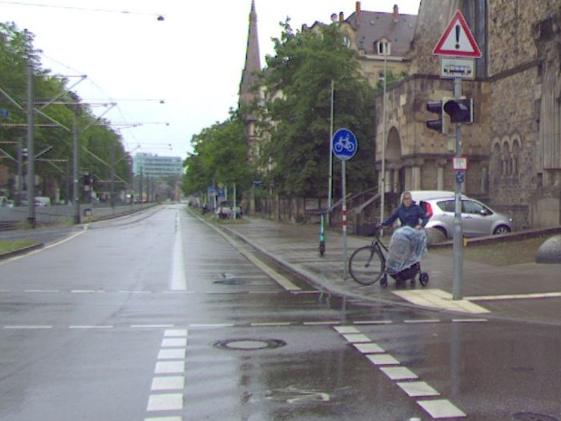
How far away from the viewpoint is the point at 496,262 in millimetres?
18800

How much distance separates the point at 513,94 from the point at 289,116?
72.4 feet

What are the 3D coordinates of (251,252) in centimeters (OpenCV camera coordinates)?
(-84, 127, 2643)

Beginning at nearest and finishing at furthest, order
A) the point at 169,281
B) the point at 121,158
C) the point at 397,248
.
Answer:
1. the point at 397,248
2. the point at 169,281
3. the point at 121,158

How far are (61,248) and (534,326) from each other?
59.4ft

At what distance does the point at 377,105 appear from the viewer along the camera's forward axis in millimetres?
41439

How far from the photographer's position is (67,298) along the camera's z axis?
12.9m

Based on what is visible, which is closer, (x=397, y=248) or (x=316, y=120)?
(x=397, y=248)

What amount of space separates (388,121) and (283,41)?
57.8 feet

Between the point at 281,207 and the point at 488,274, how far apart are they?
1643 inches

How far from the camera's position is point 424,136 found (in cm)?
3479

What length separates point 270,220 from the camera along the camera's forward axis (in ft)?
196

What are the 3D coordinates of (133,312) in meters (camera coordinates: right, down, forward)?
(-1.92, 1.33, 11.66)

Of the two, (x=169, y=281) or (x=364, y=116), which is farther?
(x=364, y=116)

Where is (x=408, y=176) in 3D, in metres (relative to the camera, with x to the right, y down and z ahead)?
(5.82, -1.48, 36.18)

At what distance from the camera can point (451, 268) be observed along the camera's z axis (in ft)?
58.7

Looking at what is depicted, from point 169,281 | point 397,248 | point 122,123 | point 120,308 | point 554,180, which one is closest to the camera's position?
point 120,308

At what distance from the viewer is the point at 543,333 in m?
9.34

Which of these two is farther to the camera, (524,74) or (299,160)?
(299,160)

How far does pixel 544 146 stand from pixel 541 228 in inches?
196

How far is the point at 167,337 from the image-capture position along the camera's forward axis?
9.42 metres

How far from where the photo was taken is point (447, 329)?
979 centimetres

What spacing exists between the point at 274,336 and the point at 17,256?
13.9 meters
